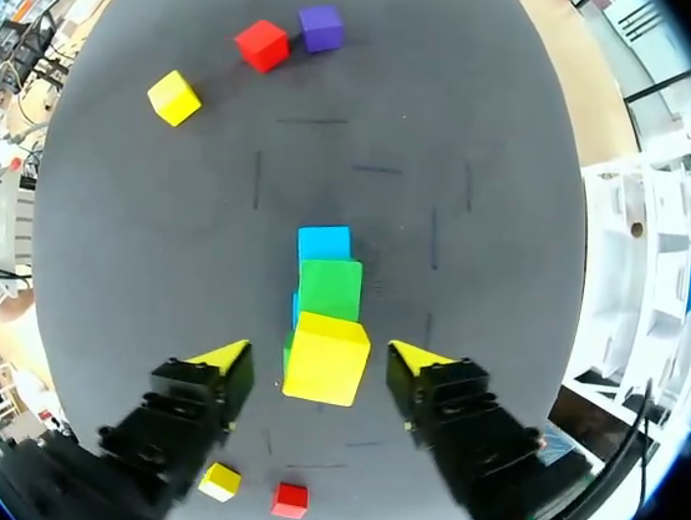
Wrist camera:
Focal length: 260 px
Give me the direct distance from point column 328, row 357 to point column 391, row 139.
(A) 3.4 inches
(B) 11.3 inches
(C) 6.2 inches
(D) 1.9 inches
(C) 6.2 inches
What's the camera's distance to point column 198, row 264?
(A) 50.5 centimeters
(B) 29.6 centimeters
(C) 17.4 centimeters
(C) 17.4 centimeters
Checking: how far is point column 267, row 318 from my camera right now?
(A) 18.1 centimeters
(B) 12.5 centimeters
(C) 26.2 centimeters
(A) 18.1 centimeters
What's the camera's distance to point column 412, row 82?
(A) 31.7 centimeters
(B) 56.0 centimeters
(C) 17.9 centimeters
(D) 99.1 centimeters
(C) 17.9 centimeters
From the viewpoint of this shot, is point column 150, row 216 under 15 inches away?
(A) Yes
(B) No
(A) Yes
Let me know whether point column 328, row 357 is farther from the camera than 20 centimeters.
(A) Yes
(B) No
(B) No
